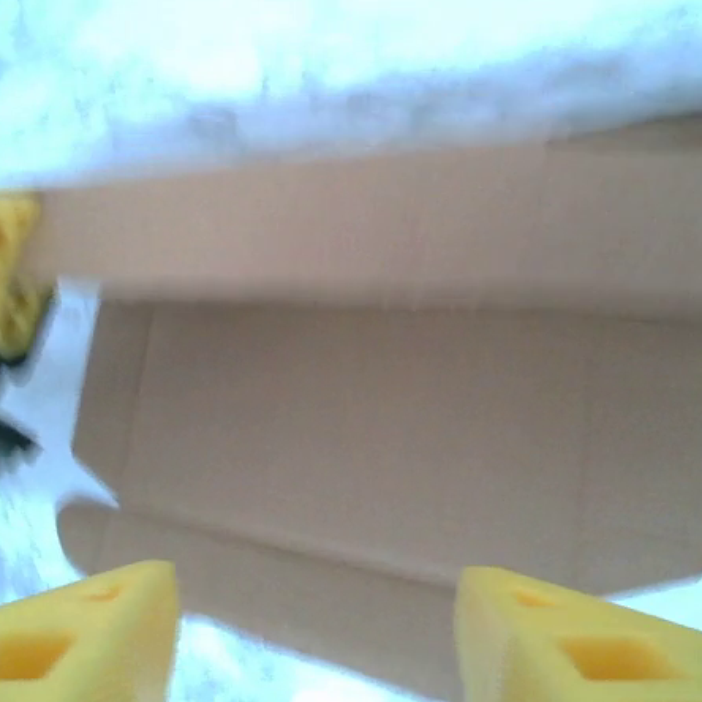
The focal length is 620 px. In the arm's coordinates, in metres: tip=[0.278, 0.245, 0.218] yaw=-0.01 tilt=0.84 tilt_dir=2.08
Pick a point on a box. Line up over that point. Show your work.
Box: at (380, 373)
Where the gripper would land: (556, 553)
Error right in the picture: about -0.078 m
Error up in the picture: about 0.088 m
Picture right, in the arm's axes = (cos(yaw), sin(yaw)) = (cos(-0.01), sin(-0.01)) = (1.000, -0.010)
Picture up, in the arm's axes = (-sin(yaw), cos(yaw)) = (0.010, 1.000)
Move = error right * picture right + error up * picture up = -0.078 * (1.000, -0.010) + 0.088 * (0.010, 1.000) = (-0.077, 0.089) m
Target = tip + move = (0.278, 0.245) + (-0.077, 0.089) = (0.201, 0.334) m
Distance to move = sqrt((-0.077)^2 + 0.089^2) = 0.118 m
Lined up to begin with (within 0.02 m)? 0.118 >= 0.02, so no
